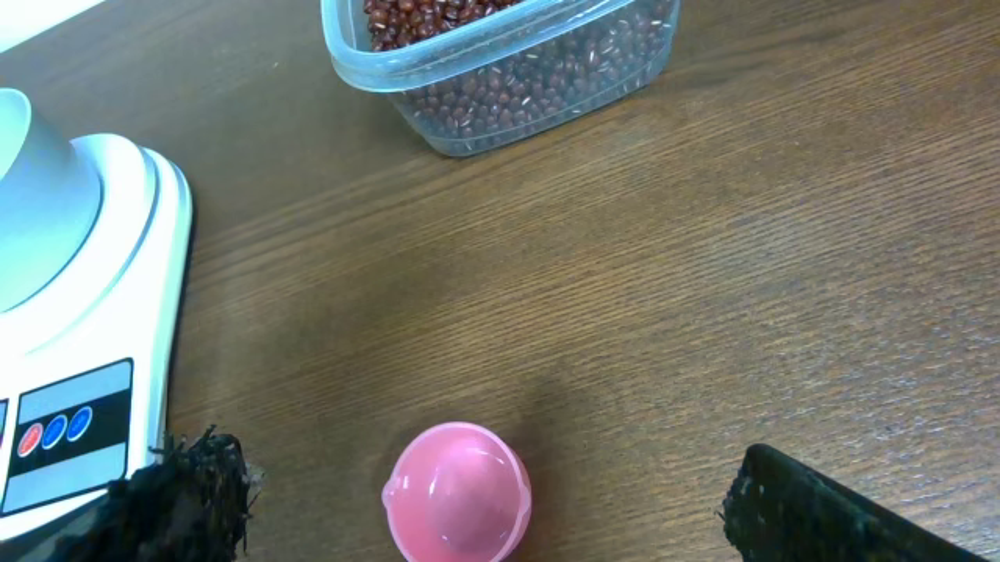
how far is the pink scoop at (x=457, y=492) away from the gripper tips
90 mm
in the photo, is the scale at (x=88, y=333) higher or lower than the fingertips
higher
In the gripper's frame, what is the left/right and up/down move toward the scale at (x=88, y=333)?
200 mm left, then 54 mm down
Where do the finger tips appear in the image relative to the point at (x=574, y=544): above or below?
above
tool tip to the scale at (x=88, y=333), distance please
249 mm
